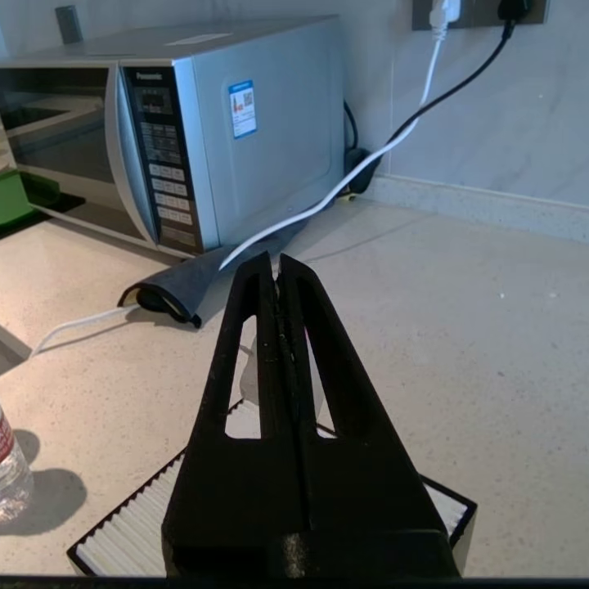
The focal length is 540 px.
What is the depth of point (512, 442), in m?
0.444
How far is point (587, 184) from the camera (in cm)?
64.4
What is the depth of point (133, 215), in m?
0.707
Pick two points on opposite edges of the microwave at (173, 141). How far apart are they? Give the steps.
Physical size ≈ 53.4 cm
Edges: (11, 153), (343, 130)
Size in the image = √((343 − 11)² + (153 − 130)²) = 333 px
